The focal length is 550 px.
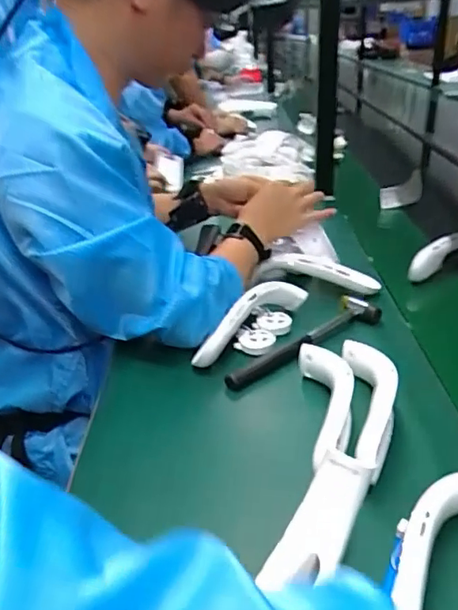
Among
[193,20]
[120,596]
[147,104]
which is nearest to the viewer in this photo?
[120,596]

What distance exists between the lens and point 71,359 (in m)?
0.73

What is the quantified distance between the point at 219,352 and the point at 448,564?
0.35 m

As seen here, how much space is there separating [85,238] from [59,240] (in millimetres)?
26

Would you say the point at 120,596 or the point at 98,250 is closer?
the point at 120,596

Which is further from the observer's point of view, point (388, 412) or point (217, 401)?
point (217, 401)

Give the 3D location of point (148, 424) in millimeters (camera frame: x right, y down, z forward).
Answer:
(-96, 145, 650)

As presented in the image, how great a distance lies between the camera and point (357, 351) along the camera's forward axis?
599 millimetres

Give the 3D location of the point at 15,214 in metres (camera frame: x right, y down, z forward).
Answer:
(-0.222, -0.091, 0.607)

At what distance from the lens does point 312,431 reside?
596mm

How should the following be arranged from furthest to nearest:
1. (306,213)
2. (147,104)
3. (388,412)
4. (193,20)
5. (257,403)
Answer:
(147,104), (306,213), (193,20), (257,403), (388,412)

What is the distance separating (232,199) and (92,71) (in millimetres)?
312

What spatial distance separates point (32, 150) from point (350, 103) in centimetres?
230.0

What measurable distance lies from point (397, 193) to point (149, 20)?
0.69 m

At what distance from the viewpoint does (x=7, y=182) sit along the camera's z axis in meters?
0.60

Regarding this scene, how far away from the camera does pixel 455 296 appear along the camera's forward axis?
0.84m

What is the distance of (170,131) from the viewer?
1.49 metres

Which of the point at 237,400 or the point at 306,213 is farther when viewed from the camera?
the point at 306,213

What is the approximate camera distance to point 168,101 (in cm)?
172.8

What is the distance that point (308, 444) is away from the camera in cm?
60.0

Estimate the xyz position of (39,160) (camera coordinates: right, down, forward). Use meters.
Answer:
(-0.191, -0.144, 0.598)

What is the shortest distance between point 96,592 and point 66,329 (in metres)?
0.56

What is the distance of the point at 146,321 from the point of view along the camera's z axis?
2.195 feet
